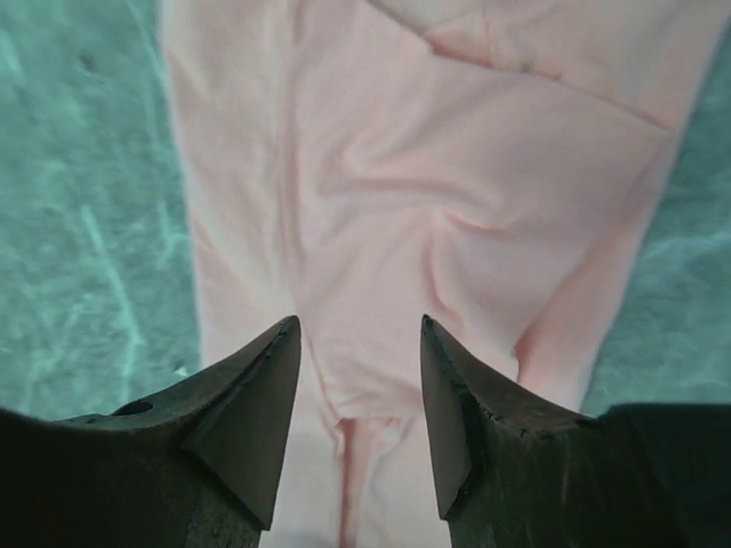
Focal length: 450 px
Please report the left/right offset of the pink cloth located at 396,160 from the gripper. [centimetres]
1.5 right
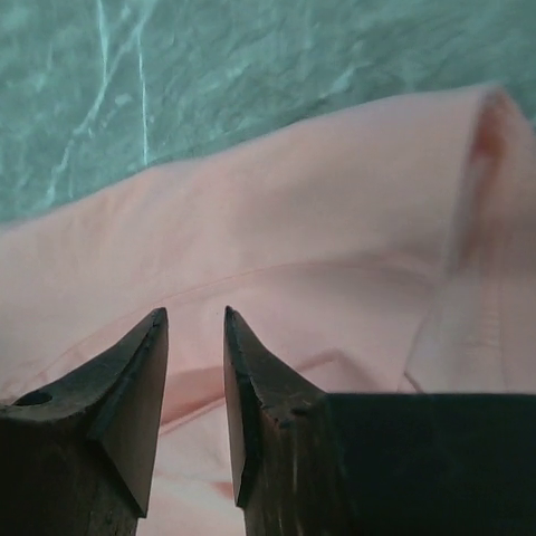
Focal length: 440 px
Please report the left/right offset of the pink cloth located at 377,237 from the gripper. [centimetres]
8.0 right
